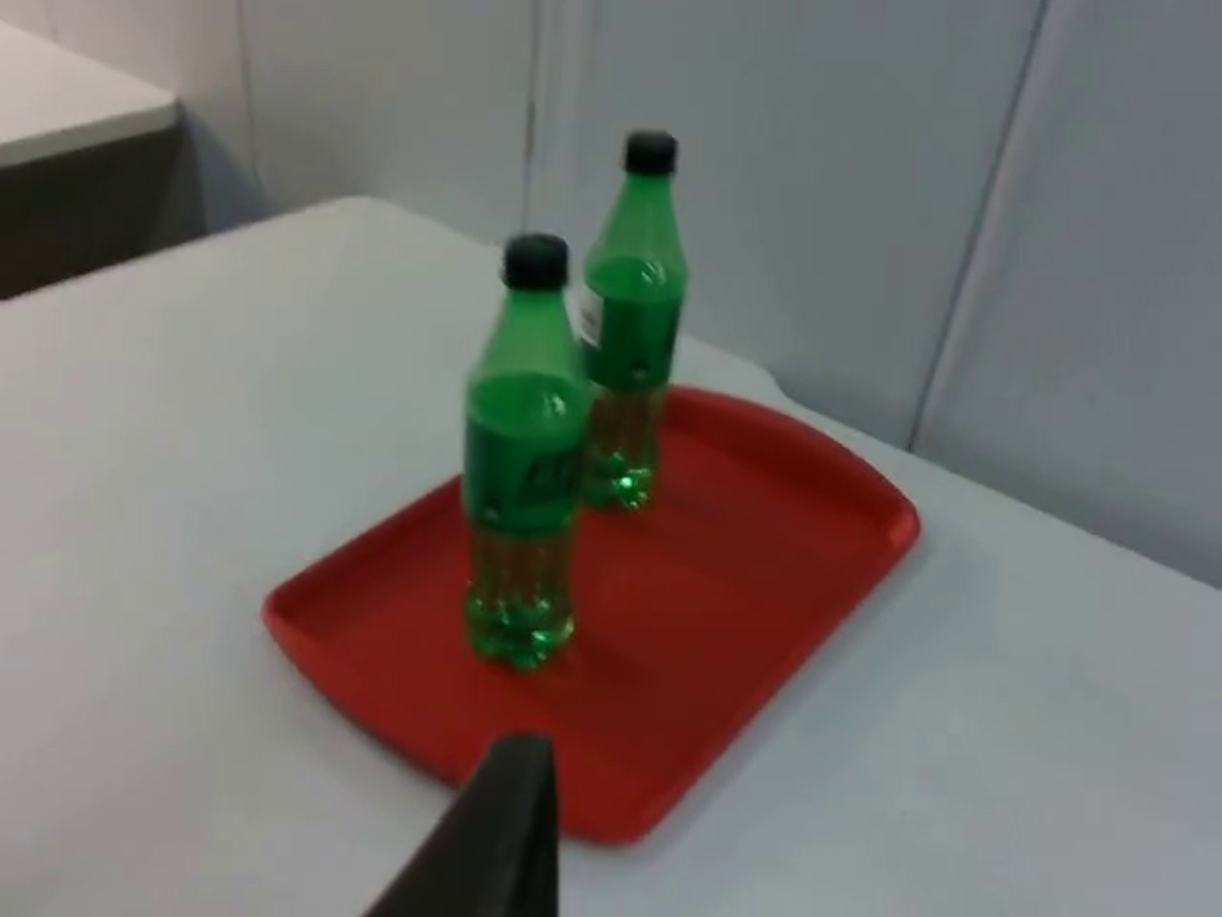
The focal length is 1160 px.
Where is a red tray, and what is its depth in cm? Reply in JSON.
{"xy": [711, 593], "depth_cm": 69.7}
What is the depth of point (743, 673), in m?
0.64
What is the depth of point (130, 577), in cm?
66.8
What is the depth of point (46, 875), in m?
0.51
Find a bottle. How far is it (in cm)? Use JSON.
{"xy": [527, 390], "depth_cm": 52.7}
